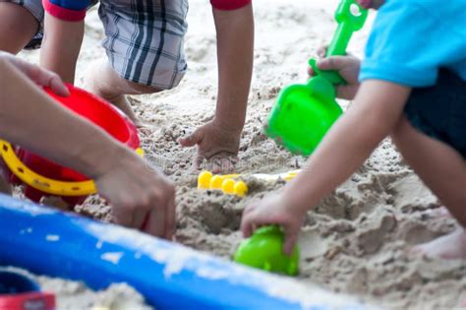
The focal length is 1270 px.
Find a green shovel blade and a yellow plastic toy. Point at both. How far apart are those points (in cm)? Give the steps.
Green shovel blade: at (304, 115), depth ≈ 183.8 cm
Yellow plastic toy: at (236, 182), depth ≈ 190.1 cm
Difference in the image plane ≈ 13.9 cm
Depth difference = 190.1 - 183.8 = 6.3 cm
Straight-line distance = √(difference in the image plane² + depth difference²) = √(13.9² + 6.3²) = 15.3 cm
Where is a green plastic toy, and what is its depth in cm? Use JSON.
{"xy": [267, 252], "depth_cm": 161.8}
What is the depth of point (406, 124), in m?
1.674
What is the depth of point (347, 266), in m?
1.653
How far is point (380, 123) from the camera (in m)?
1.626
